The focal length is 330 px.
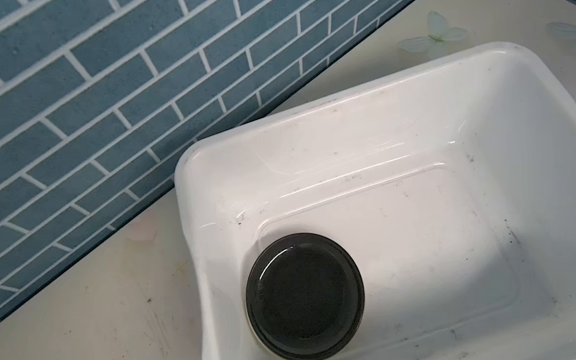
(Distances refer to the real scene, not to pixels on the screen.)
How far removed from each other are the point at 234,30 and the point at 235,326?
1.124 feet

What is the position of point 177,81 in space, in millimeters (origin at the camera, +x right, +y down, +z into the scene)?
(-145, -117, 424)

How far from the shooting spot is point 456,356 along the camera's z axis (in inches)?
14.94

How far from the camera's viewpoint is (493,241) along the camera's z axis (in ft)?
1.43

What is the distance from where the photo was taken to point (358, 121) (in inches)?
16.54

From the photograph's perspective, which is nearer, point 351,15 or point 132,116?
point 132,116

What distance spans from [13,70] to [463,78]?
479mm

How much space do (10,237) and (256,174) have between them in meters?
0.33

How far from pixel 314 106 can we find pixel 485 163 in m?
0.27

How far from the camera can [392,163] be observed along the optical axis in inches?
19.47

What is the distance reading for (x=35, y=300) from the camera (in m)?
0.47

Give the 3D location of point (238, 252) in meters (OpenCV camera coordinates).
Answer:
(-0.072, 0.100, 0.460)

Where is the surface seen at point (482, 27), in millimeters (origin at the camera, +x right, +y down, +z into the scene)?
(337, -244, 599)

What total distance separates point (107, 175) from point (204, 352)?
28.3 centimetres

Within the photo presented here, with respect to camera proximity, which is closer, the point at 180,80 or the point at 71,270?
the point at 180,80

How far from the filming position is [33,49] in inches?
11.73

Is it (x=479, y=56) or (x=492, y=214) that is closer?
(x=479, y=56)

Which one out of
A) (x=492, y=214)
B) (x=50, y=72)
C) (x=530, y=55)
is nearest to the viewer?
(x=50, y=72)

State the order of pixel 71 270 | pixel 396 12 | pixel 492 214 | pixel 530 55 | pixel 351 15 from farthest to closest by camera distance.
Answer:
1. pixel 396 12
2. pixel 351 15
3. pixel 71 270
4. pixel 492 214
5. pixel 530 55

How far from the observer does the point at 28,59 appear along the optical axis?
300 millimetres

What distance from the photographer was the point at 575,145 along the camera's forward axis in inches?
13.48

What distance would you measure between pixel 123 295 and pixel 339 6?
531 mm

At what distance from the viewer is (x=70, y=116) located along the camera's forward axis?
0.36m
